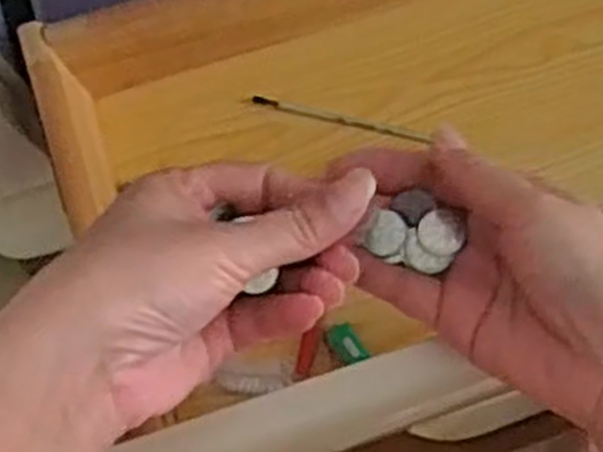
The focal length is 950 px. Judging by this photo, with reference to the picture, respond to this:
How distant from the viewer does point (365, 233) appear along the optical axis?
37.7cm

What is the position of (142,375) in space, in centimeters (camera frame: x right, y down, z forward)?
(-5.0, 4.8, 31.7)

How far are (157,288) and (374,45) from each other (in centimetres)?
33.8

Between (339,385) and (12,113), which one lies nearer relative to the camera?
(339,385)

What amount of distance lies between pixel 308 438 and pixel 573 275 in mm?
156

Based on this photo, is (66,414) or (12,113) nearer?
(66,414)

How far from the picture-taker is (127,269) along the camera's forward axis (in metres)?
0.305

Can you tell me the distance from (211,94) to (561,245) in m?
0.343

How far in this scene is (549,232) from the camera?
0.318 meters

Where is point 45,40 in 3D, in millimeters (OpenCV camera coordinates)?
(-138, -101, 537)

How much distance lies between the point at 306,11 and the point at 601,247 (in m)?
0.310

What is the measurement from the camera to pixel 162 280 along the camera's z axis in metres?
0.309

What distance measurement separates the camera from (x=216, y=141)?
59.5cm

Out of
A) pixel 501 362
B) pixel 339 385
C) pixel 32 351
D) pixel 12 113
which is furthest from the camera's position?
pixel 12 113

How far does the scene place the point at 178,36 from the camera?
562 mm

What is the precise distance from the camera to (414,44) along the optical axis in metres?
0.599

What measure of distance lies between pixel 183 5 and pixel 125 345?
280 mm

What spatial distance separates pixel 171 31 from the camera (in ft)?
1.824

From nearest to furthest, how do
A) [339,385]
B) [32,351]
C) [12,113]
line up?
[32,351], [339,385], [12,113]

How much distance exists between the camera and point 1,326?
295 mm

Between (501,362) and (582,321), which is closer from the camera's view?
(582,321)

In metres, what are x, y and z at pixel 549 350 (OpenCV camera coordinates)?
(0.089, 0.045, 0.335)

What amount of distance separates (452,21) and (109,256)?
13.94 inches
